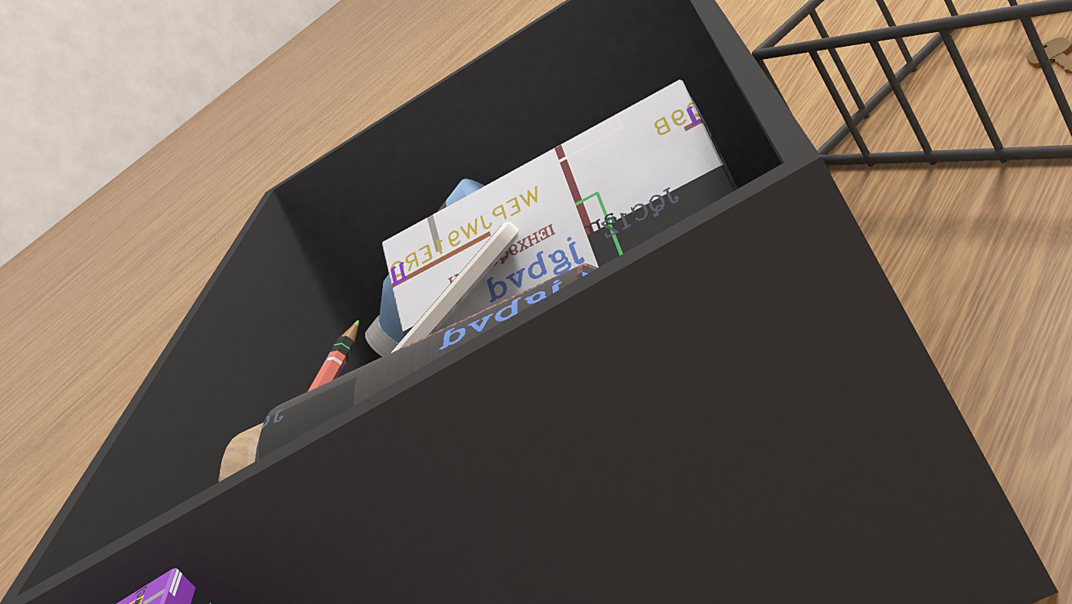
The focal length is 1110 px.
> What's nearer the camera in this picture, pixel 132,217 or the key at 1054,54? Reply in plain English.
Comparing pixel 132,217 with the key at 1054,54, the nearer to the camera is the key at 1054,54.
> Say how much deeper pixel 390,97 sits than pixel 733,449. Reply in plain English.
The distance from the camera to pixel 390,97 exceeds that to pixel 733,449 by 148.7 centimetres.
> Find the real distance, not the image one, between the key at 1054,54 and pixel 132,217. Reply in plain English.
A straight line from the key at 1054,54 to pixel 132,217 would be 220.6 centimetres long.
> Depth comparison between pixel 524,148 and pixel 567,474: which is farther? Reply in plain English.
Comparing pixel 567,474 and pixel 524,148, the more distant object is pixel 524,148.
> which of pixel 819,2 and pixel 469,440 does the camera see from farther away
Reply in plain English.
Of pixel 819,2 and pixel 469,440, the one farther from the camera is pixel 819,2.
> I'm wondering how far pixel 390,97 is from pixel 469,440. Reply in plain English.
Going straight from pixel 469,440 to pixel 390,97 covers 154.9 centimetres.
> Kindly provide the distance between pixel 733,449 and pixel 567,474. Reply in plain English.
The actual distance between pixel 733,449 and pixel 567,474 is close to 5.0 centimetres.
